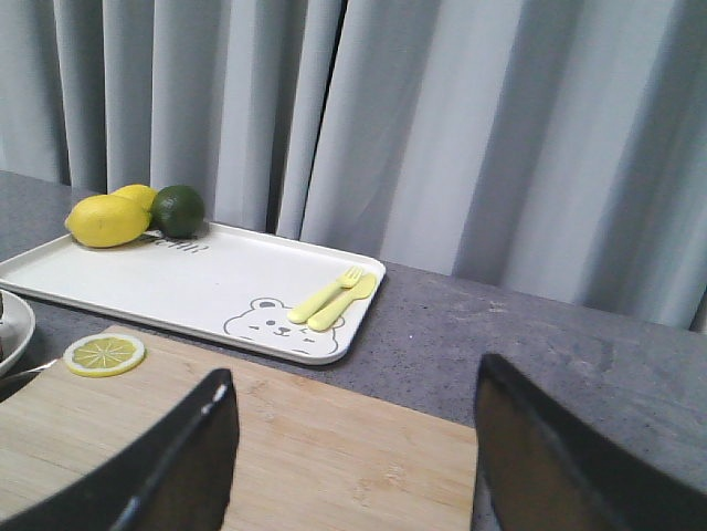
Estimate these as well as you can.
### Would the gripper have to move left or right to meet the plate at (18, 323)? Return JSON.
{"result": "left"}

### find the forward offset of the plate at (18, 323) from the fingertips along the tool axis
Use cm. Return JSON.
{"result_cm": 31.0}

